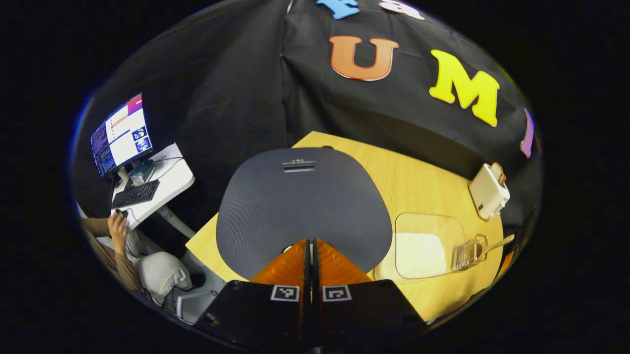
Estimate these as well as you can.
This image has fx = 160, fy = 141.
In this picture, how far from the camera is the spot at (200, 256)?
24.6 cm.

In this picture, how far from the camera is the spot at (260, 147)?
89.6 cm.

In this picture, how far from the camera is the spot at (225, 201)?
17.7 cm.

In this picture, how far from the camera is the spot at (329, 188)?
20.8 cm.

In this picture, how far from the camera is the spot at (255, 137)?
83.6 cm.

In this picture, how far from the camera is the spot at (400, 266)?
26.8 cm.

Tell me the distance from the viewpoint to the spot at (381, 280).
6.1 cm.

